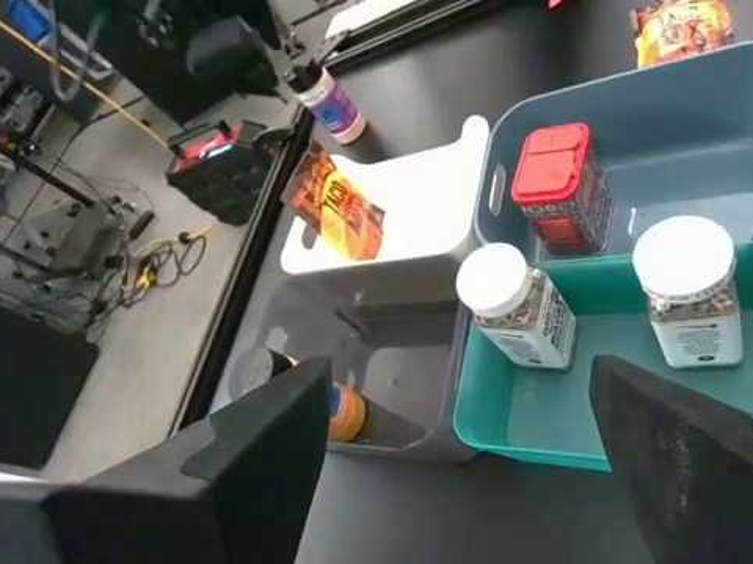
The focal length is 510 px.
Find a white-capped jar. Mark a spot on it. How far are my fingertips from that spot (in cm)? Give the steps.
Where the fingertips would meet: pixel (464, 375), depth ≈ 11.0 cm
White-capped jar: pixel (683, 256), depth ≈ 25.0 cm
Forward = object depth - fingertip depth = 25.0 - 11.0 = 14.0 cm
Right of the fingertips ≈ 12.1 cm
Down from the fingertips ≈ -3.4 cm
Straight-line distance = √(forward² + right² + down²) = √(14.0² + 12.1² + (-3.4)²) = 18.8 cm
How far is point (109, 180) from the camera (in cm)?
368.3
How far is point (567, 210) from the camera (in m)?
0.351
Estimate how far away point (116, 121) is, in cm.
429.2
